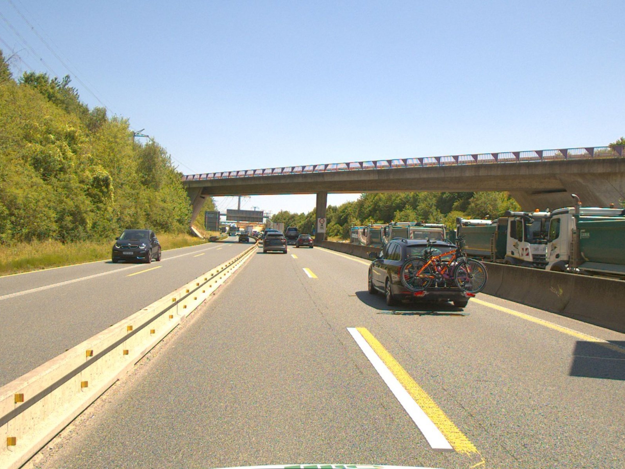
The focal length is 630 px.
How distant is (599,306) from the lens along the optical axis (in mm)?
12086

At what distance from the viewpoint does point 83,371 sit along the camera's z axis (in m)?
5.41

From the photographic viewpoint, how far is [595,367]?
748cm

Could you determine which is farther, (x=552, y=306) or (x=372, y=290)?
(x=372, y=290)

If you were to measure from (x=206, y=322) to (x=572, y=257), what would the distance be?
14614 millimetres

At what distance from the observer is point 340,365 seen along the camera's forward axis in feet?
24.3

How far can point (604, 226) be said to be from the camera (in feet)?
63.0

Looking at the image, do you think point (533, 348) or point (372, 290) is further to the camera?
point (372, 290)

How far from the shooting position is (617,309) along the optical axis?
11416mm

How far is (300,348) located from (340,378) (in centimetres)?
169

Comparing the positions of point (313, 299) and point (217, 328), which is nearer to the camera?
point (217, 328)

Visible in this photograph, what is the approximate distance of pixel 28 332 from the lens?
9496 mm

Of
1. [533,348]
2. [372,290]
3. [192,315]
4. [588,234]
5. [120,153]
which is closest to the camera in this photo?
[533,348]

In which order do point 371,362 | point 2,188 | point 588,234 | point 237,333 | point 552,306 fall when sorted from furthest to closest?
1. point 2,188
2. point 588,234
3. point 552,306
4. point 237,333
5. point 371,362

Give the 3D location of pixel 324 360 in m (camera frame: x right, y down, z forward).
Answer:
(0.14, 1.45, 7.64)

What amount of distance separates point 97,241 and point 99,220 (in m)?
1.58

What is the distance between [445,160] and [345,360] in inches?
2468

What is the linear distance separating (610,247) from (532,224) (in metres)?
5.88

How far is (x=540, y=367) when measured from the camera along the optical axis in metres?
7.51

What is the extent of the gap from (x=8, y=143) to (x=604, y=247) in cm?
2933

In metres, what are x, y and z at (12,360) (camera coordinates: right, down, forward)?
(-3.50, 1.41, 7.30)

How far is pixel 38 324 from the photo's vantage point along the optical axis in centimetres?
1018

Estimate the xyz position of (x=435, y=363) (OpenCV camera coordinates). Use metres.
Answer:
(1.48, 1.48, 7.64)
